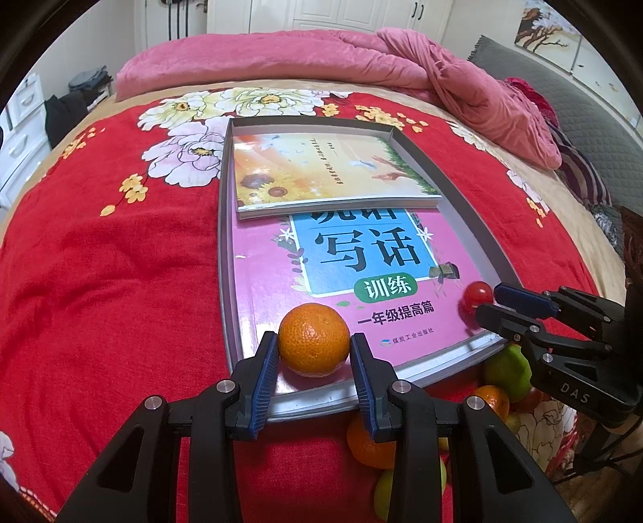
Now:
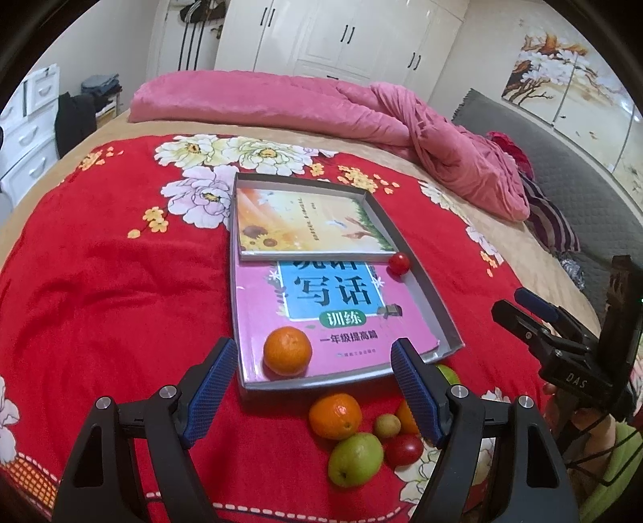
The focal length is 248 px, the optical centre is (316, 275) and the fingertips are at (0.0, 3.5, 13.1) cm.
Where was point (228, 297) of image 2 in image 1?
[223, 272]
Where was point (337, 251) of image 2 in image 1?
[369, 195]
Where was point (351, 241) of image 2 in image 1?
[384, 183]
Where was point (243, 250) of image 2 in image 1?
[241, 205]
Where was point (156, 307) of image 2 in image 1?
[135, 298]
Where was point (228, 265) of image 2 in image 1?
[221, 227]
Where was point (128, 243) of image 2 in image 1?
[100, 222]
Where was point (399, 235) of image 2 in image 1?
[441, 175]
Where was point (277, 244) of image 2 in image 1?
[287, 193]
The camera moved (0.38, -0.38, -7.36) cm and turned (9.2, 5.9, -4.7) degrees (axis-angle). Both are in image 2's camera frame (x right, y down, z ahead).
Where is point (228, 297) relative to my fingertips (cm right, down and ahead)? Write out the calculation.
Match in image 1: (223, 272)
Lens distortion: small
Corrected for the turn = (223, 272) rotated by (-9.2, -5.9, 4.7) degrees = (191, 304)
Parallax in x = 191 - 228 = -37 px
Pixels from centre = 191 - 316 = -125 px
Depth = (focal length * move right - pixels from centre * move ahead) / parallax = (248 * 0.38 - (-125) * (-7.36)) / (-37) = (94.24 - 920) / (-37) = -825.76 / (-37) = 22.3 cm
Right of the camera: about -8.4 cm
Down from the camera: about 2.1 cm
Offset = (right, down, depth) - fingertips = (-8.4, 2.1, 22.3) - (0.0, 3.5, 13.1) = (-8.4, -1.4, 9.2) cm
If I closed now, would that point be between the fingertips? no
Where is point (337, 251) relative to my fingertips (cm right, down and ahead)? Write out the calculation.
Match in image 1: (369, 195)
Lens distortion: too large to triangulate
Depth by eye: about 29.5 cm
Right of the camera = (x - centre x) * depth / focal length = (337 - 316) * 29.5 / 248 = 2.5 cm
Down from the camera = (y - centre y) * depth / focal length = (251 - 275) * 29.5 / 248 = -2.9 cm
Offset = (right, down, depth) - fingertips = (2.5, -2.9, 29.5) - (0.0, 3.5, 13.1) = (2.5, -6.4, 16.4) cm
If I closed now, would that point be between the fingertips? no
